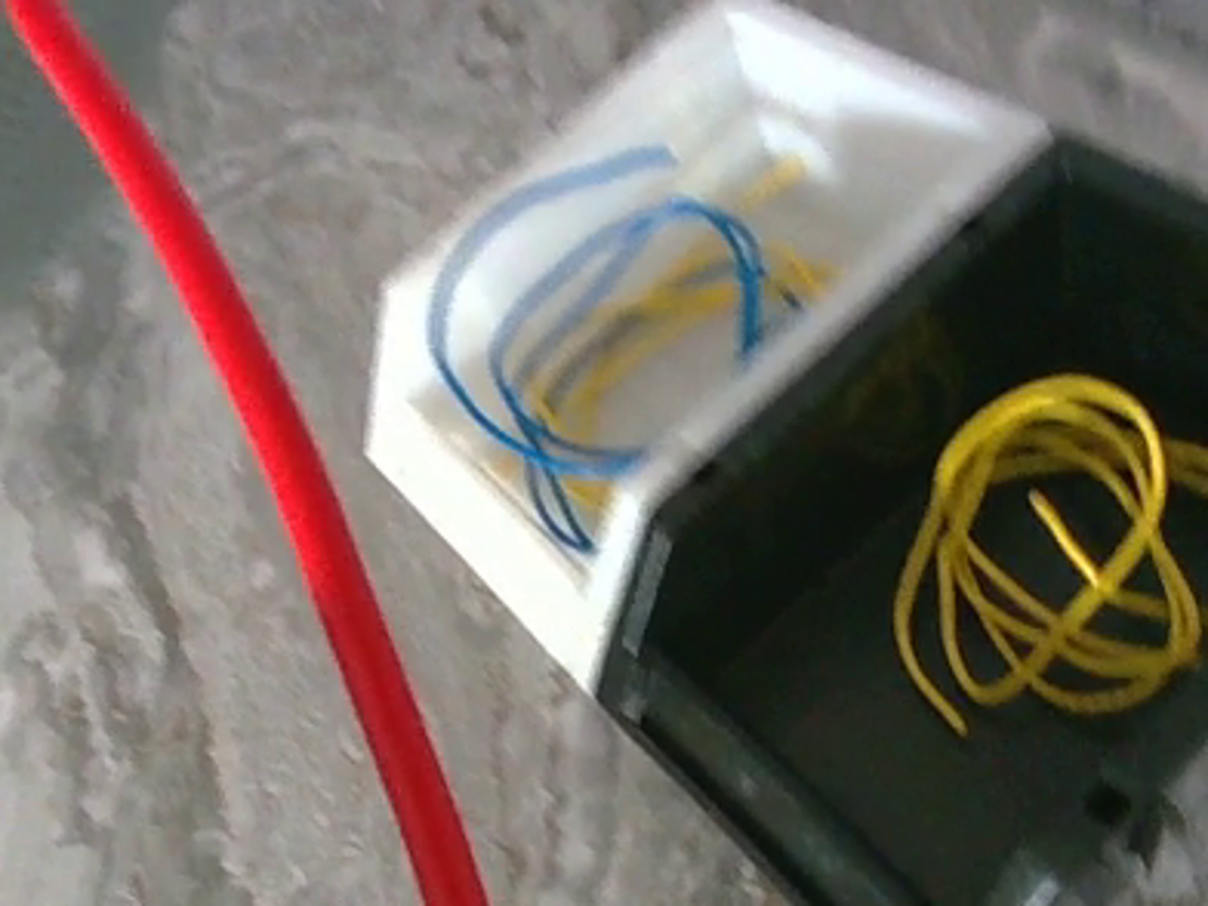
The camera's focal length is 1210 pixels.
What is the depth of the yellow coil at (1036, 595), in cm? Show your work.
Actual size: about 9.3 cm
Edge pixels: (930, 702), (1187, 445)
Size in pixels = sqrt((1187 - 930)^2 + (702 - 445)^2) = 363 px
Distance = focal length * actual size / size in pixels = 1210 * 9.3 / 363 = 31.0 cm
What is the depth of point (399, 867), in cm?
36.1
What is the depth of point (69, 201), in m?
0.282
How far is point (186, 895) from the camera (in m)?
0.387
